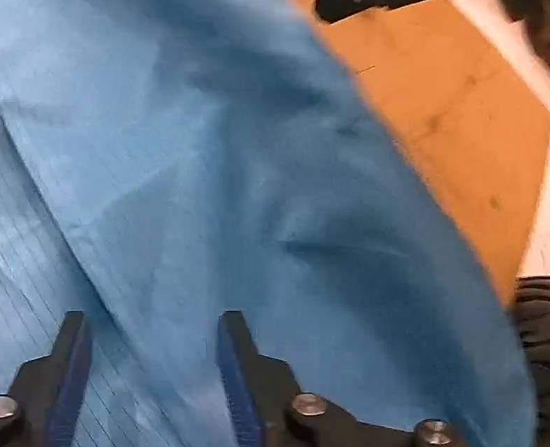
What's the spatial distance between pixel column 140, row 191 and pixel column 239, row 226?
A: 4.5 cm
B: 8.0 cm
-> A
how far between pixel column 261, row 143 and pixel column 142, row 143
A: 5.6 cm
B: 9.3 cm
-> A
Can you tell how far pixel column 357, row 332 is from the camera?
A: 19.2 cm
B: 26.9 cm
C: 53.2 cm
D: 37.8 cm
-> A
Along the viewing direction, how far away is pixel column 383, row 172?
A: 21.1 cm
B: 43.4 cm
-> A
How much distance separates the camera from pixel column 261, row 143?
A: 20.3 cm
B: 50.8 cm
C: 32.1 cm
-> A
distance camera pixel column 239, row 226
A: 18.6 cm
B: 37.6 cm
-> A
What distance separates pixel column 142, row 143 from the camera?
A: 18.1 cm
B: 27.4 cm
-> A
